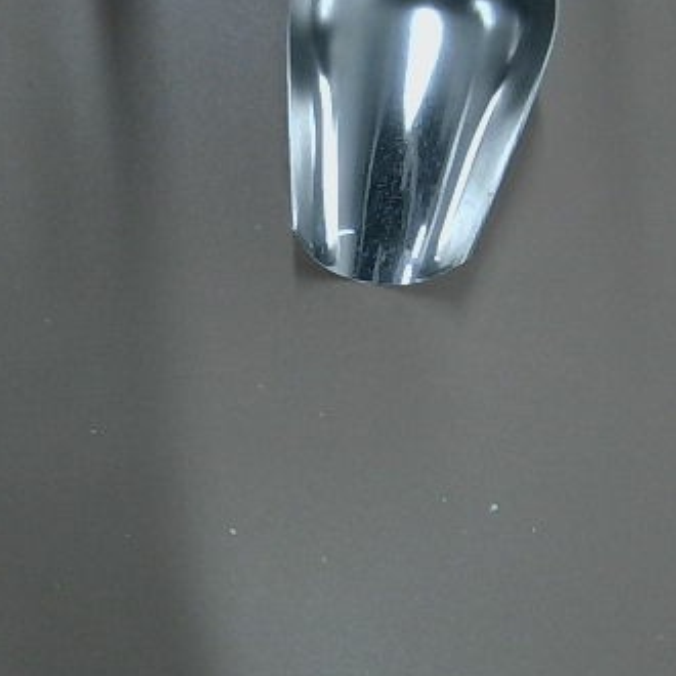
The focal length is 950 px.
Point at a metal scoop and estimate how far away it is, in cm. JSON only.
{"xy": [423, 19], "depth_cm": 35.5}
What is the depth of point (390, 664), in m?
0.372
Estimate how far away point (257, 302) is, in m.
0.382
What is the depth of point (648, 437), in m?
0.373
